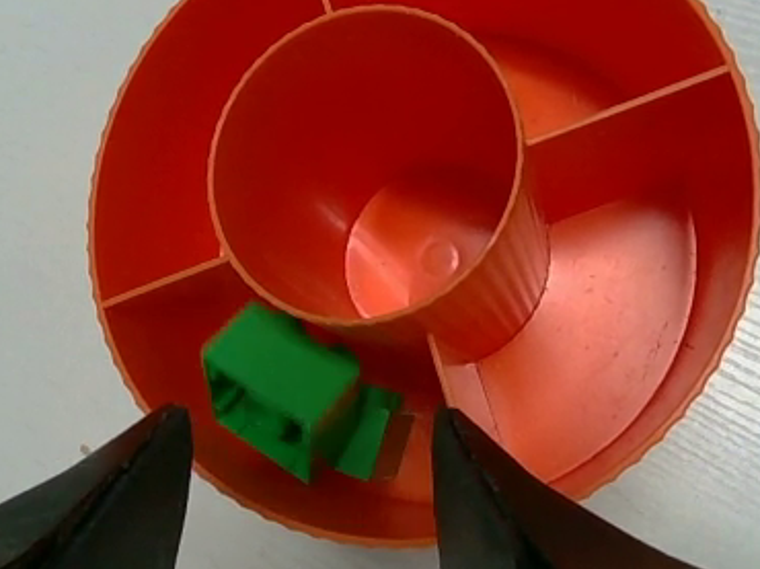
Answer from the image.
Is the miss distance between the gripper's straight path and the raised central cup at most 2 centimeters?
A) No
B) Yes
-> A
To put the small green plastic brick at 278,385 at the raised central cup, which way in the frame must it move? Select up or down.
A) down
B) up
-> B
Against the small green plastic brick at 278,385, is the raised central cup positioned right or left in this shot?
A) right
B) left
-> A
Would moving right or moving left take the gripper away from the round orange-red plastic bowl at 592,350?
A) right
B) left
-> B
